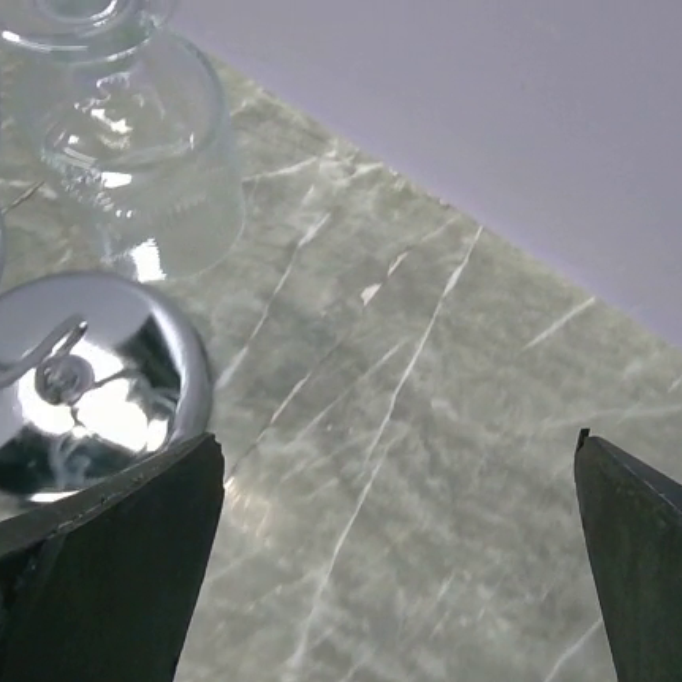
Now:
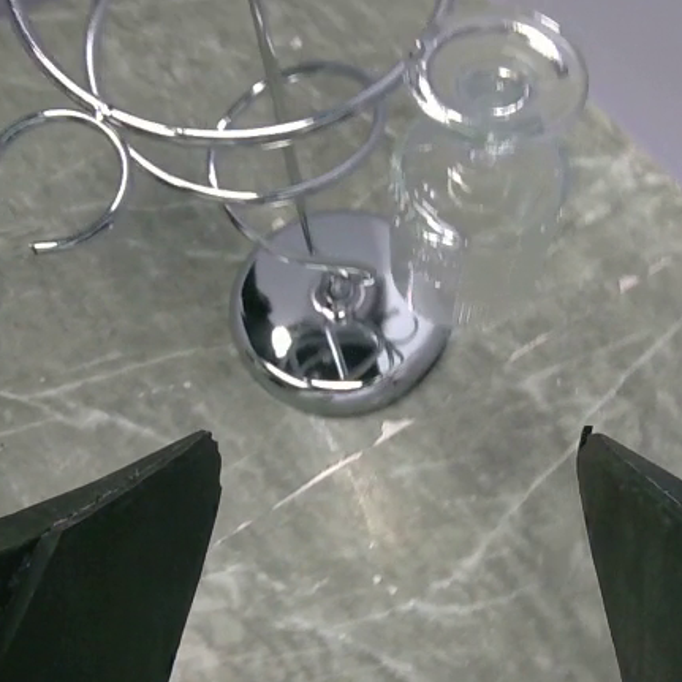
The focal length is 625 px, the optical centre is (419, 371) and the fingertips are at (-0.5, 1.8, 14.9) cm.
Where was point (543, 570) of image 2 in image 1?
[372, 634]
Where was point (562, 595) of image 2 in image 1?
[399, 652]
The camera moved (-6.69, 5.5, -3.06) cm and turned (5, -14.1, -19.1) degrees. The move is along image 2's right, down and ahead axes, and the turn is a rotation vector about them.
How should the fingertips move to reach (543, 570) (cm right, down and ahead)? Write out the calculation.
Match in image 1: (372, 634)
Lens distortion: small
Without the rotation = (372, 634) rotated by (-5, 14.1, 19.1) degrees = (429, 693)
Parallax in y = 693 - 570 = 123 px
Pixels from centre = 693 - 371 = 322 px
Depth = (focal length * move down - pixels from centre * move ahead) / parallax = (625 * 5.5 - 322 * (-3.06)) / 123 = (3437.5 - (-985.32)) / 123 = 4422.82 / 123 = 36.0 cm
Right of the camera = (x - centre x) * depth / focal length = (543 - 419) * 36.0 / 625 = 7.1 cm
Down from the camera = (y - centre y) * depth / focal length = (570 - 371) * 36.0 / 625 = 11.5 cm
From the fingertips = (right, down, depth) - fingertips = (7.1, 11.5, 36.0) - (-0.5, 1.8, 14.9) = (7.6, 9.7, 21.1) cm
Is that point where the fingertips would close? no
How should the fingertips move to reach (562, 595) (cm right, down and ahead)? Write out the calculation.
Match in image 1: (399, 652)
Lens distortion: small
Without the rotation = (399, 652) rotated by (-5, 14.1, 19.1) degrees = (448, 723)
Parallax in y = 723 - 595 = 128 px
Pixels from centre = 723 - 371 = 352 px
Depth = (focal length * move down - pixels from centre * move ahead) / parallax = (625 * 5.5 - 352 * (-3.06)) / 128 = (3437.5 - (-1077.12)) / 128 = 4514.62 / 128 = 35.3 cm
Right of the camera: about 8.1 cm
Down from the camera: about 12.8 cm
From the fingertips = (right, down, depth) - fingertips = (8.1, 12.8, 35.3) - (-0.5, 1.8, 14.9) = (8.6, 11.0, 20.4) cm
Is that point where the fingertips would close? no
